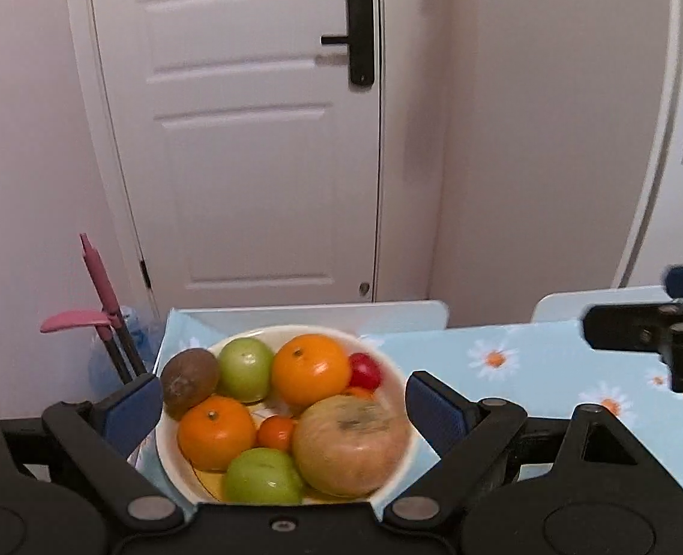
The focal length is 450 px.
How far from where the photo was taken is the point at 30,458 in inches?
3.04

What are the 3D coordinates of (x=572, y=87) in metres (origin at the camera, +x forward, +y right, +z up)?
(0.580, 0.365, 0.288)

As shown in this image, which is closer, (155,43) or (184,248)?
(155,43)

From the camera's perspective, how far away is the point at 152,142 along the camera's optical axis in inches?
44.91

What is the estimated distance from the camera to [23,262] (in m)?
0.77

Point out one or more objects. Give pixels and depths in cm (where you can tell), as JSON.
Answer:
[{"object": "small tangerine", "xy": [278, 432], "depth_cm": 30.1}, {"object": "cream bowl", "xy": [286, 333]}, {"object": "daisy-print tablecloth", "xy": [557, 386], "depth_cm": 38.7}, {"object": "kiwi", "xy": [189, 383], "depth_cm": 29.3}, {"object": "big yellowish apple", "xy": [347, 444], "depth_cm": 26.0}, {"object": "white door", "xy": [241, 104], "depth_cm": 111.5}]

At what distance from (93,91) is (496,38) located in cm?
102.6

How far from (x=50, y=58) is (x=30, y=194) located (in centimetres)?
35.7

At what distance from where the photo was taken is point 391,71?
3.611ft

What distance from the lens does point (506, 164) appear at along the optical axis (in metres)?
0.87

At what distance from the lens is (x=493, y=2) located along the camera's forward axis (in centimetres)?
76.8

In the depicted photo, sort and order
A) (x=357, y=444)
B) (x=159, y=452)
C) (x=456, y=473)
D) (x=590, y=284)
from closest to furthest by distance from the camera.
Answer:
1. (x=456, y=473)
2. (x=357, y=444)
3. (x=159, y=452)
4. (x=590, y=284)

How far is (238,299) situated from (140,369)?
0.90 metres

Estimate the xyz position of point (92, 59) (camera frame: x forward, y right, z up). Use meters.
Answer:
(0.962, -0.653, 0.597)

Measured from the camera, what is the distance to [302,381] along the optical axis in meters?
0.32

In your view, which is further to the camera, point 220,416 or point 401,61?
point 401,61

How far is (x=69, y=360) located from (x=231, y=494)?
3.079 feet

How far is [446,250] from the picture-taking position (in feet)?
4.31
